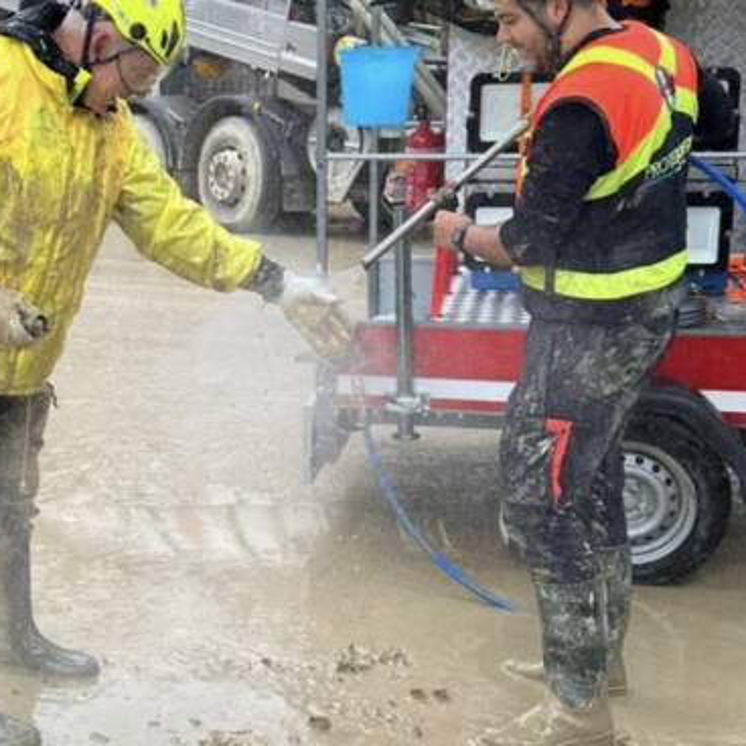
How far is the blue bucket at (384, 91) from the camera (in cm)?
496.9
